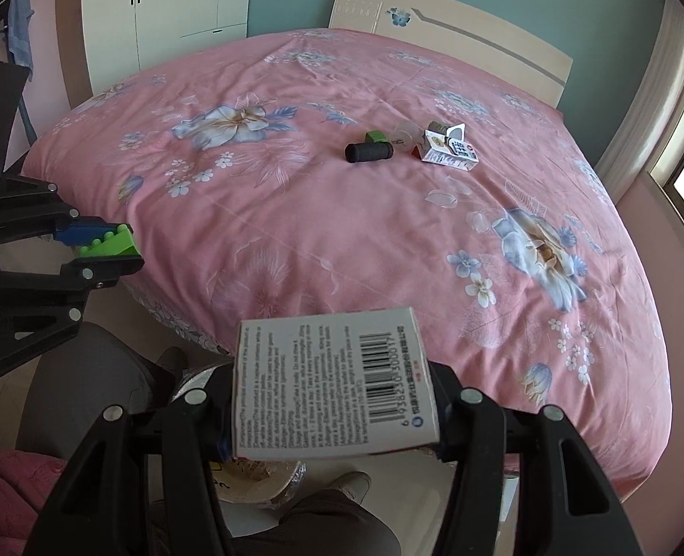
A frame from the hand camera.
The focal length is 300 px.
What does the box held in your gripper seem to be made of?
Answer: Thin cardboard
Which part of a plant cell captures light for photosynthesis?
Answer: The chloroplast
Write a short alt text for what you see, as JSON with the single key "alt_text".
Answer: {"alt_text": "A black gripper holds a small printed box in front of a bed with a floral cover."}
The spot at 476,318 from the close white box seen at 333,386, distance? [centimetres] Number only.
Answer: 28
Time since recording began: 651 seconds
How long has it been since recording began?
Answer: It has been 651 seconds since recording began.
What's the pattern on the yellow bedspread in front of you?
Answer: It's pink, with a floral pattern.
